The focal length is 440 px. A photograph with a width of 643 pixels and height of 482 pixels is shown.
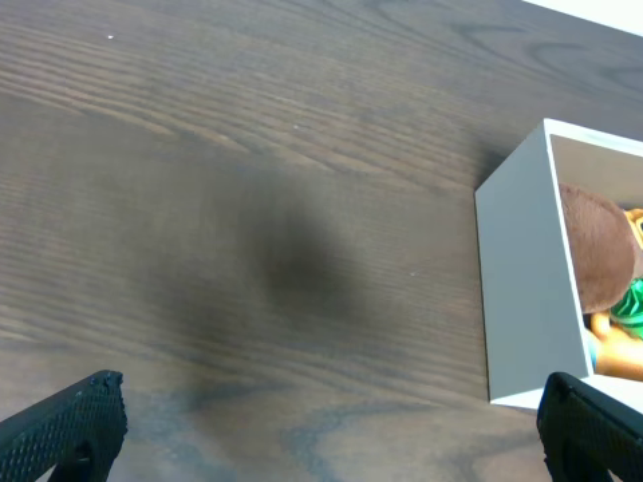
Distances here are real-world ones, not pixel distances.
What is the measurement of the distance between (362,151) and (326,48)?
0.430 ft

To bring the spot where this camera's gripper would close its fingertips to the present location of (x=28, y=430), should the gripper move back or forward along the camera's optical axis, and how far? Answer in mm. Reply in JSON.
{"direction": "back", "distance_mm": 24}

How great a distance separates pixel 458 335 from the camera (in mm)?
334

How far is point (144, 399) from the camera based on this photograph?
0.270 meters

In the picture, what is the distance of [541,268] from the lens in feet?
0.929

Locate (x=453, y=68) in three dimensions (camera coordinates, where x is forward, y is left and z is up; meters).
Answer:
(0.475, -0.145, 0.189)

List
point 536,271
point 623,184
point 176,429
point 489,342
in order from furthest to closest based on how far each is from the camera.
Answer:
1. point 623,184
2. point 489,342
3. point 536,271
4. point 176,429

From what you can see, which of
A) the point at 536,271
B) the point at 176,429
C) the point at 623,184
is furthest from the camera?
the point at 623,184

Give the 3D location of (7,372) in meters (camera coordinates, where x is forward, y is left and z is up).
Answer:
(0.262, 0.189, -0.080)

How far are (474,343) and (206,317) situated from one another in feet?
0.662

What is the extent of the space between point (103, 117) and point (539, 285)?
0.354 metres

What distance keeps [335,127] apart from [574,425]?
354 mm

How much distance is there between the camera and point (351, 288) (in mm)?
333

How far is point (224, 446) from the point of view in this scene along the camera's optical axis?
0.268 metres

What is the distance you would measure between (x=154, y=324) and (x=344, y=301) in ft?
0.441

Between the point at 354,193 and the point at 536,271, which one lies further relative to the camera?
the point at 354,193

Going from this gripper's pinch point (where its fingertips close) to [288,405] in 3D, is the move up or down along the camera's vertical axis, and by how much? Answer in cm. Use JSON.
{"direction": "down", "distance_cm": 7.4}

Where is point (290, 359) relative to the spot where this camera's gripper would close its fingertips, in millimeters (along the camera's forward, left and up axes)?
(205, 22, -48)

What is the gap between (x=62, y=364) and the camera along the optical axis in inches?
10.62

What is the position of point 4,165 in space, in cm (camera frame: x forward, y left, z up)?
(32.0, 23.3, 5.6)

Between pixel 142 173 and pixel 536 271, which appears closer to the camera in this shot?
pixel 536 271

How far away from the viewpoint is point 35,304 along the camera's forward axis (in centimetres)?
28.2

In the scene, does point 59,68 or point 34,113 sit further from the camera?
point 59,68

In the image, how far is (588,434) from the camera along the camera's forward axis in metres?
0.073

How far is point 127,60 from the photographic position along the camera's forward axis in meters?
0.387

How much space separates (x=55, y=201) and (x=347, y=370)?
24.3 centimetres

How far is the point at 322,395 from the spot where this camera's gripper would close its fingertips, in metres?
0.211
